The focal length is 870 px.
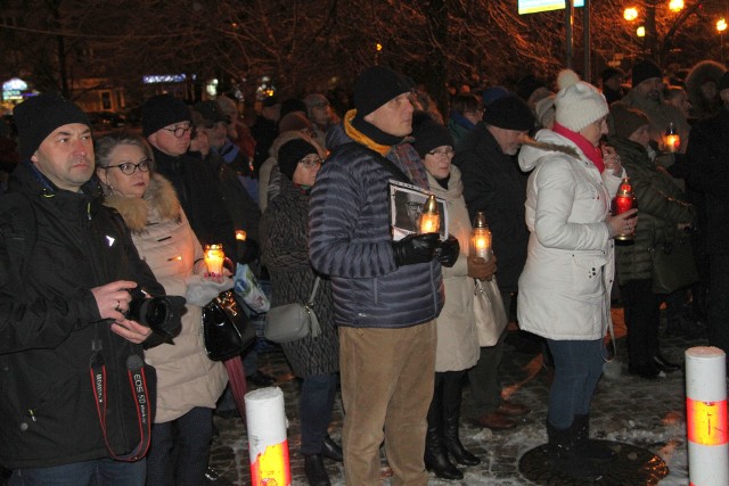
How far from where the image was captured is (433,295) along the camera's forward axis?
446 centimetres

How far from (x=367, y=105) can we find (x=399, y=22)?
10702mm

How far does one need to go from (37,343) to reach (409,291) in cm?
184

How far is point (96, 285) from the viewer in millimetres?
3467

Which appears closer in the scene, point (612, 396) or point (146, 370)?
point (146, 370)

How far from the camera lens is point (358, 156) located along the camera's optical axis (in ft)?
14.0

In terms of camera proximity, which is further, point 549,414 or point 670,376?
point 670,376

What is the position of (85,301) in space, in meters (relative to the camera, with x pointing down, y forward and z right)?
(0.22, 3.25, -1.04)

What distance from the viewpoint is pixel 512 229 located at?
6.25m

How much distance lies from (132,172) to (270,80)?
478 inches

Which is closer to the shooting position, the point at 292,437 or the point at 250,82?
the point at 292,437

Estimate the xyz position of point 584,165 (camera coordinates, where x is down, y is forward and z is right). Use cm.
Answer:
(-46, 514, 130)

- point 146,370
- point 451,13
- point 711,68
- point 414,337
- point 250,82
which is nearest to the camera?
point 146,370

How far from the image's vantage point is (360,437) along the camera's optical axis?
4426 mm

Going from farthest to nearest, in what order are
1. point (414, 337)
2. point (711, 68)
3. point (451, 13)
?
point (451, 13) → point (711, 68) → point (414, 337)

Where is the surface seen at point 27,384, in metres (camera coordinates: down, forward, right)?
(0.53, 3.29, -1.27)

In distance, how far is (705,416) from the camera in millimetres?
3893

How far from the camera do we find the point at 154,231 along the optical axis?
181 inches

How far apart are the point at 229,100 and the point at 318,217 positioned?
6.89 metres

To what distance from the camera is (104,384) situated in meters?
3.38

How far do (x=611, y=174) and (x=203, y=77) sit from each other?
1675cm

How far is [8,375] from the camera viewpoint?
10.8 feet

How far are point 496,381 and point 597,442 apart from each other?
0.92 metres
